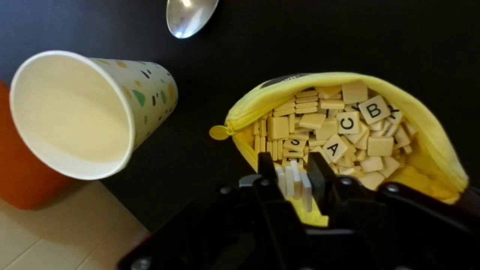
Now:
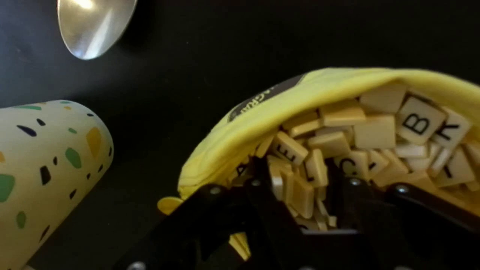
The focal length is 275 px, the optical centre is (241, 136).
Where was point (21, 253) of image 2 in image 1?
[141, 138]
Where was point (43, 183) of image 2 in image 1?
[153, 105]
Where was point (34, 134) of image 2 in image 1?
[148, 77]
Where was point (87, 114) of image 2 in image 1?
[167, 73]
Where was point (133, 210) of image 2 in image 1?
[180, 146]
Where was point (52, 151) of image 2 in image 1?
[156, 89]
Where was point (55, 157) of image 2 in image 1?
[157, 93]
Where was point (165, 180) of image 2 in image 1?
[207, 127]
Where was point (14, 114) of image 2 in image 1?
[136, 64]
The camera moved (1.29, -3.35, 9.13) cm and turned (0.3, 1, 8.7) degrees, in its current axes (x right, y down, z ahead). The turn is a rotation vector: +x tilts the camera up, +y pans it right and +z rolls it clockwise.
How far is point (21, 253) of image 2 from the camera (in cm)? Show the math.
In image 1: (141, 138)
Lens distortion: small
With the camera's turn undone = (141, 138) rotated by (-0.3, -1, -8.7) degrees = (137, 155)
Shift in x = 137 − 21 = 116 px
Pixels from centre = 137 − 241 = -104 px
Depth = (focal length × move right − pixels from centre × move ahead) / shift = (275 × 1.29 − (-104) × 9.13) / 116 = (354.75 − (-949.52)) / 116 = 1304.27 / 116 = 11.2 cm
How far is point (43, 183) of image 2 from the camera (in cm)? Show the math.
In image 1: (153, 105)
Lens distortion: small
With the camera's turn undone = (153, 105) rotated by (-0.3, -1, -8.7) degrees = (144, 120)
Shift in x = 144 − 43 = 101 px
Pixels from centre = 144 − 241 = -97 px
Depth = (focal length × move right − pixels from centre × move ahead) / shift = (275 × 1.29 − (-97) × 9.13) / 101 = (354.75 − (-885.61)) / 101 = 1240.36 / 101 = 12.3 cm
